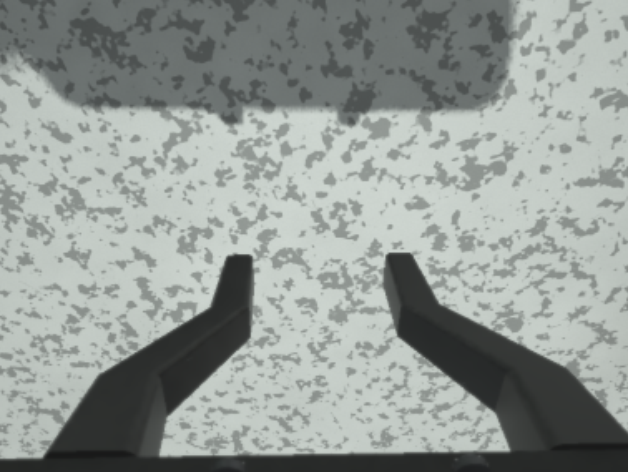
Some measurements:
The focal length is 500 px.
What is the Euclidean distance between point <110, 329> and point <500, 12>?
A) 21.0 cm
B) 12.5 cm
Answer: A) 21.0 cm
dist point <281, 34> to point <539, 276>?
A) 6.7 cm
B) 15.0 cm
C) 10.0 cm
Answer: B) 15.0 cm
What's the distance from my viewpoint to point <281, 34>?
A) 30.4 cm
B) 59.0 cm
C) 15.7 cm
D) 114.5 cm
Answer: C) 15.7 cm
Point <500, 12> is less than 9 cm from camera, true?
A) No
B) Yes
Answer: A) No
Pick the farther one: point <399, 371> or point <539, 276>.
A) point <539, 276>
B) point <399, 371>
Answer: B) point <399, 371>
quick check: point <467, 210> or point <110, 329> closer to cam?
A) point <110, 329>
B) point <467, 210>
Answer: B) point <467, 210>
